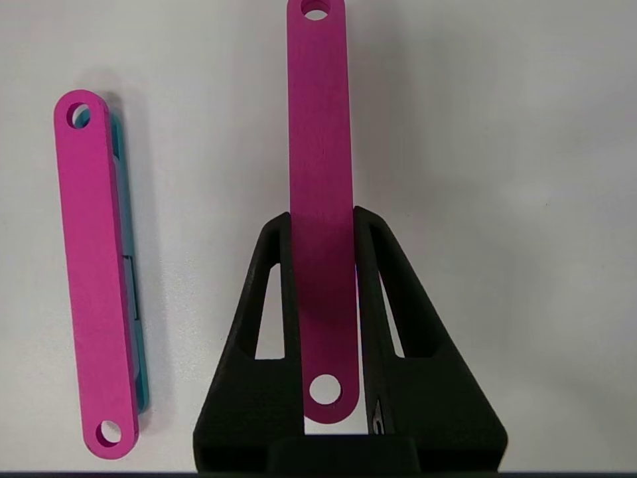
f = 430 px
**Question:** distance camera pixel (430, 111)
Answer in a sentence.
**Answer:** I'd estimate 6.0 inches.

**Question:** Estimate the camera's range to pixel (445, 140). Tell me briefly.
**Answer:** 6.0 inches or so.

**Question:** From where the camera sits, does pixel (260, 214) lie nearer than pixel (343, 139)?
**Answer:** No.

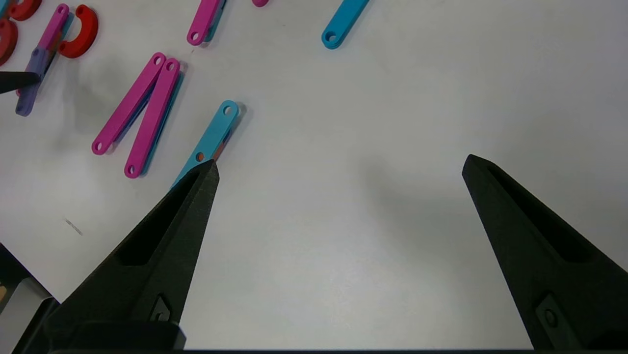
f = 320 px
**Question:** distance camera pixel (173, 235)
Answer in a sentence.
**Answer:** I'd estimate 3.4 inches.

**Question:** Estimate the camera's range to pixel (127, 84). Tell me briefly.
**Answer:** 14.0 inches or so.

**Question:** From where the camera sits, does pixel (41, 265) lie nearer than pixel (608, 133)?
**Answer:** No.

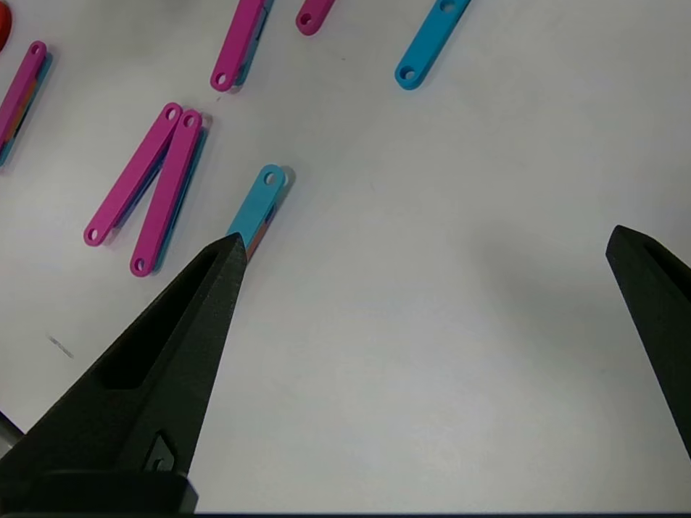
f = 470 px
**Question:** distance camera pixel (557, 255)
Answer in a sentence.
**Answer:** I'd estimate 9.9 inches.

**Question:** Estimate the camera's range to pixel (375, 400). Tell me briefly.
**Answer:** 10.9 inches or so.

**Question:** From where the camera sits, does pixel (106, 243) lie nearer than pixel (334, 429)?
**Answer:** No.

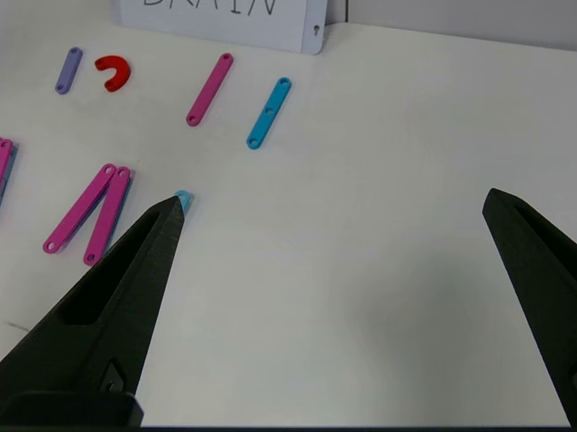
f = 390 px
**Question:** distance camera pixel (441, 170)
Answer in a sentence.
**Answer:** I'd estimate 17.8 inches.

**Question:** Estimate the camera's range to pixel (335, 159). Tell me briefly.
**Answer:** 18.7 inches or so.

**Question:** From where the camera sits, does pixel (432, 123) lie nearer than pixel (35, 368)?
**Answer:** No.

